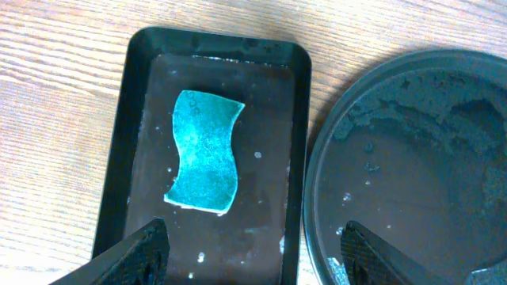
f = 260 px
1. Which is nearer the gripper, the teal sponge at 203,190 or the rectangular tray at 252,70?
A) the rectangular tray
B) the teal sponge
B
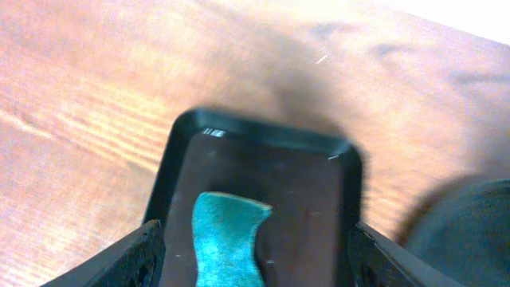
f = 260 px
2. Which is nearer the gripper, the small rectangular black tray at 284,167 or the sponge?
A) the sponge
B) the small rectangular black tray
A
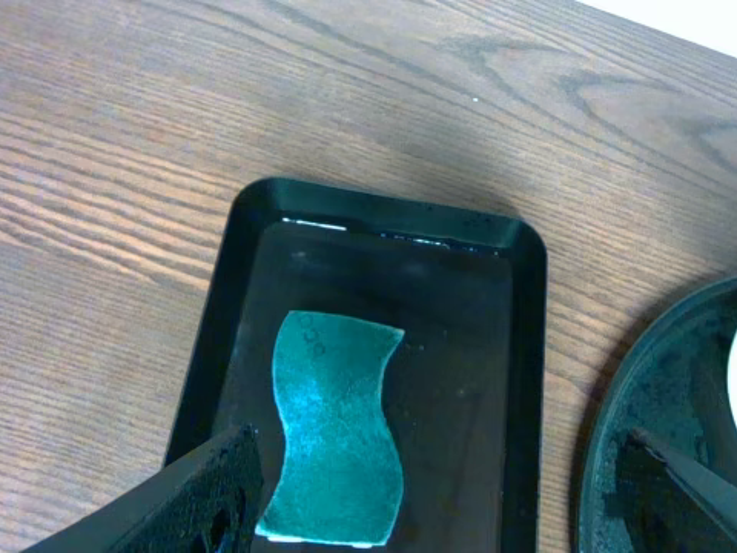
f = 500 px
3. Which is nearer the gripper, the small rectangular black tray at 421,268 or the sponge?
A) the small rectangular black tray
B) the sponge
B
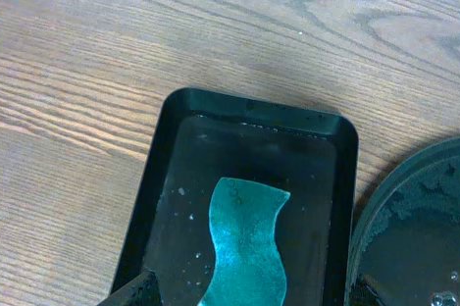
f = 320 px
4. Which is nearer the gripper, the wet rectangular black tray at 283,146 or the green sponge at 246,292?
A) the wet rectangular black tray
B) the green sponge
B
